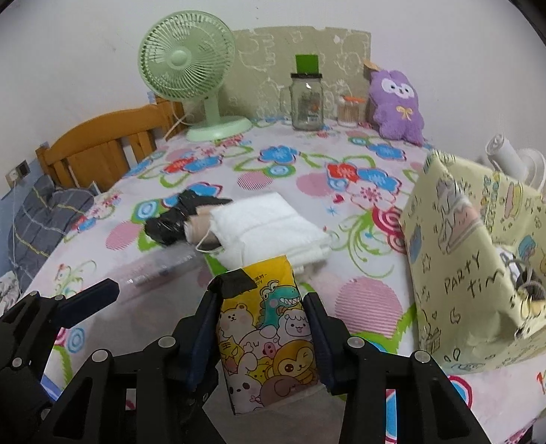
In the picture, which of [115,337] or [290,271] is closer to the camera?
[290,271]

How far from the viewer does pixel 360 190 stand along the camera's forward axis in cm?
29.3

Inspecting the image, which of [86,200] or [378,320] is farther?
[86,200]

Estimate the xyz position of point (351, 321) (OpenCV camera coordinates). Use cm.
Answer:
(6.0, 7.4, 15.5)

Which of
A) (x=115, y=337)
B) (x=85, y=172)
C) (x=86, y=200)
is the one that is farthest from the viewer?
(x=85, y=172)

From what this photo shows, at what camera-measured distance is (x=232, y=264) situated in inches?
5.92

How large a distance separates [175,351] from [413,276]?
7.26 inches

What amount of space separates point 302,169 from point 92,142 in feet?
2.861

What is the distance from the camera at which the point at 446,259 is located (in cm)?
11.4

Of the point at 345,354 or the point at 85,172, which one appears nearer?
the point at 345,354

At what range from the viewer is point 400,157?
0.387 m

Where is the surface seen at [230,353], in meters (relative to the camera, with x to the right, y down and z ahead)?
(-0.018, 0.058, 0.088)

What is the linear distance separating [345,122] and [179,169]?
42.2cm

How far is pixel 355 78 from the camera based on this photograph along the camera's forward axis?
1.710ft

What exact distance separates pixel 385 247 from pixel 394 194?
112 millimetres

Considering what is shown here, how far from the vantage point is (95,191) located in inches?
30.18

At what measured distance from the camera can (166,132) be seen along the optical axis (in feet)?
2.098

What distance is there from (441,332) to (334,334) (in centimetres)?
8.3

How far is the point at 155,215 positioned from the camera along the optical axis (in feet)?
0.921

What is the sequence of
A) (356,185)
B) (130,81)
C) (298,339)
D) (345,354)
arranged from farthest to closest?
(130,81) > (356,185) > (298,339) > (345,354)

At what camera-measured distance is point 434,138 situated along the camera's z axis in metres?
0.571

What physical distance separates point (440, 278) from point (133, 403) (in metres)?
0.227

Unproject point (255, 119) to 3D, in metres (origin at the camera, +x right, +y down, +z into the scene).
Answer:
(-0.049, -0.303, 0.627)
